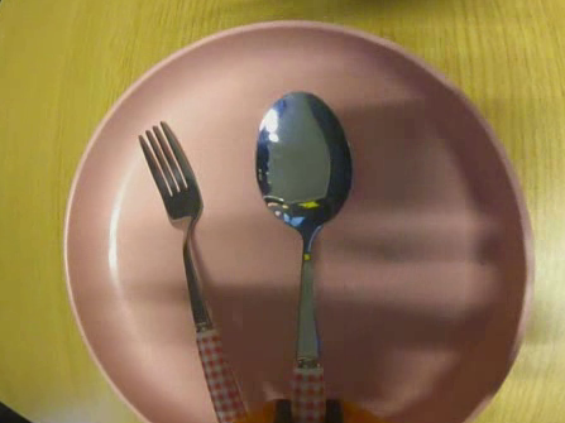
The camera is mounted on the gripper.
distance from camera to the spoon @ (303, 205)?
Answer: around 6.7 inches
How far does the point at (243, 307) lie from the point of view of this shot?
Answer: around 7.3 inches
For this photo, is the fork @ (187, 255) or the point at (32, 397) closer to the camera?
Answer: the fork @ (187, 255)
